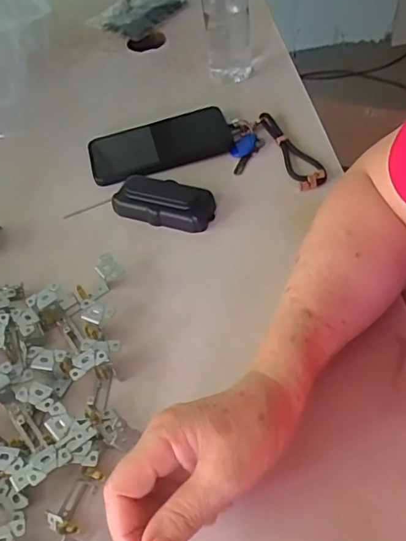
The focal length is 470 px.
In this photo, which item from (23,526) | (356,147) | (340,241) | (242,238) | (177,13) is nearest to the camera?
(23,526)

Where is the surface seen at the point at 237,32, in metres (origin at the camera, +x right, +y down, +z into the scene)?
(0.044, -0.303, 0.645)

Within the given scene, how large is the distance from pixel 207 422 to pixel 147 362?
142 millimetres

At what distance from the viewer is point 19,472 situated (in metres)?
0.330

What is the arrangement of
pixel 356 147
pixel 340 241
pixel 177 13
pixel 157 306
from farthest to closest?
1. pixel 356 147
2. pixel 177 13
3. pixel 157 306
4. pixel 340 241

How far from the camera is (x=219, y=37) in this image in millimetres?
668

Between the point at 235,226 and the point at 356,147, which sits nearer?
the point at 235,226

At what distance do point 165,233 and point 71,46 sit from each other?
1.399 ft

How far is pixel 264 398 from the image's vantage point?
0.288 m

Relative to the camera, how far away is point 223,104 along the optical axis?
0.631 metres

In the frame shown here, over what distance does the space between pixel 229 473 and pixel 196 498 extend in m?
0.024

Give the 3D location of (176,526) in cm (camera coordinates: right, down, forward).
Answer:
(-1.5, 14.4, 25.1)

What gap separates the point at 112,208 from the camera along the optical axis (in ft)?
1.747

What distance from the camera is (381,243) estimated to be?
372mm

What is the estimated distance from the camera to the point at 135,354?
41.2 cm

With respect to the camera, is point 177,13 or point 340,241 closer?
point 340,241

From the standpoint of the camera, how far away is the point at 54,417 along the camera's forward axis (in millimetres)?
355

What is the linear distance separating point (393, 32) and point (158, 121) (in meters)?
1.883

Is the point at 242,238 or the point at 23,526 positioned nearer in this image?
the point at 23,526

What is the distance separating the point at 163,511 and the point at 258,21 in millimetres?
604

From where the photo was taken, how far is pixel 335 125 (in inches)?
47.07

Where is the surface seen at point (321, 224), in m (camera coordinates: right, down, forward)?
(0.097, -0.037, 0.392)

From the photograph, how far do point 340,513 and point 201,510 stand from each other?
11.9cm
